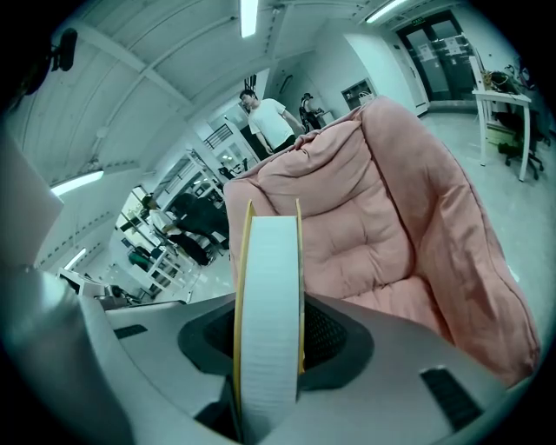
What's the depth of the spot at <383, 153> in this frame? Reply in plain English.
The spot at <383, 153> lies at roughly 0.266 m from the camera.
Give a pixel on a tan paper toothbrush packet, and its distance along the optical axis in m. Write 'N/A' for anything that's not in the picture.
N/A
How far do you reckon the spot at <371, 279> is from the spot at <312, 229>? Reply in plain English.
The Euclidean distance from the spot at <371, 279> to the spot at <312, 229> measures 0.240 m.
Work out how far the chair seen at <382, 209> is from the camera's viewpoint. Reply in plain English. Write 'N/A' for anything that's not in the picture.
Measured from the camera, the chair seen at <382, 209> is 0.304 m away.
